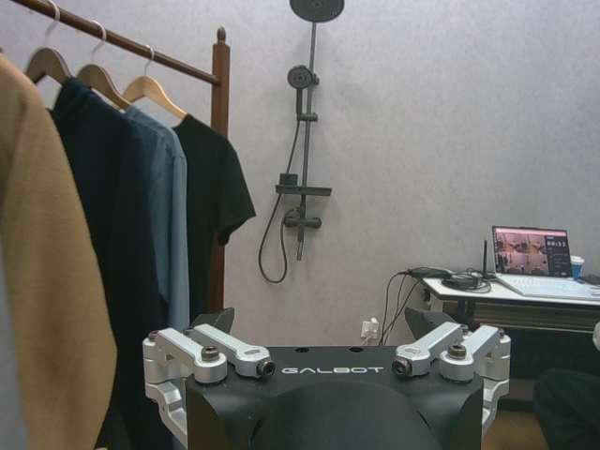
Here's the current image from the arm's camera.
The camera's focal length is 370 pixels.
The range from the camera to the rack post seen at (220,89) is 1.05 meters.
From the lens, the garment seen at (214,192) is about 0.83 meters away.
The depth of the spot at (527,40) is 1.78 meters.
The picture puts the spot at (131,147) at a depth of 0.57 meters.
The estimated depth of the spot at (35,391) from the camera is 0.45 meters.
